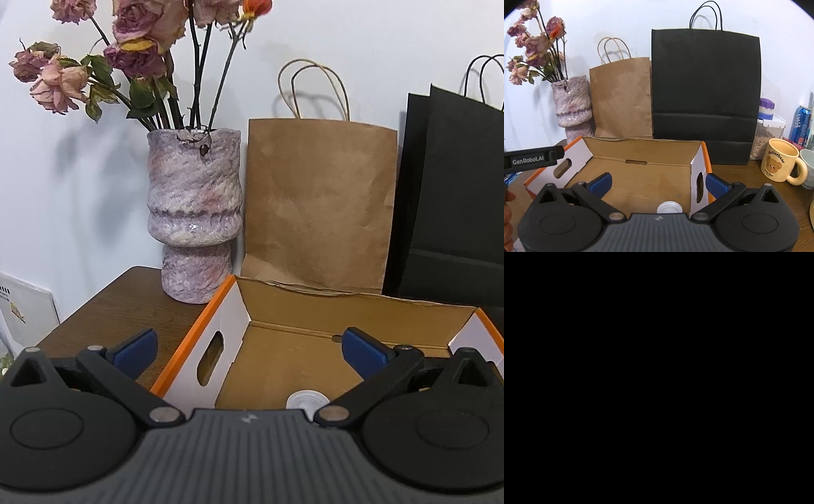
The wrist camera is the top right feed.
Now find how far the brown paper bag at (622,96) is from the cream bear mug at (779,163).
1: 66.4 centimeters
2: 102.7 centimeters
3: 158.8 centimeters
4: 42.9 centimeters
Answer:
4
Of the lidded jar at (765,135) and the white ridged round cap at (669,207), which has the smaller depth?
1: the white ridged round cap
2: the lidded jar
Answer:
1
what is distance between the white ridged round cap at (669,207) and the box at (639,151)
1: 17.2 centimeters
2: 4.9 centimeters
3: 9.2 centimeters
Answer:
1
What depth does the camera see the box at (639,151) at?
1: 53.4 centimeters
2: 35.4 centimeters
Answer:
2
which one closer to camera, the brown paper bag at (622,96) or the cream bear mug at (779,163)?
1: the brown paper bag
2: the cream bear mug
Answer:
2
